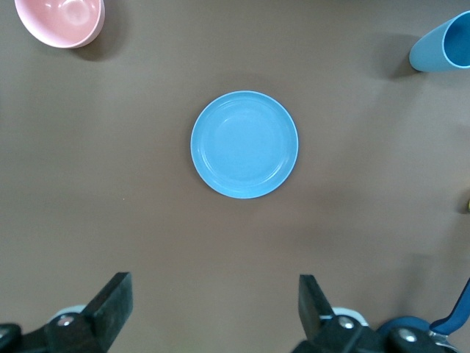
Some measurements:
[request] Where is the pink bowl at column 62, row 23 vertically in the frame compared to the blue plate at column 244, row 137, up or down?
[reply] up
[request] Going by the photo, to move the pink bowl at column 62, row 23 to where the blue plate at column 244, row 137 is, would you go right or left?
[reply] right
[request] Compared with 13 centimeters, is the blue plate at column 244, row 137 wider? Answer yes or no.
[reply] Yes
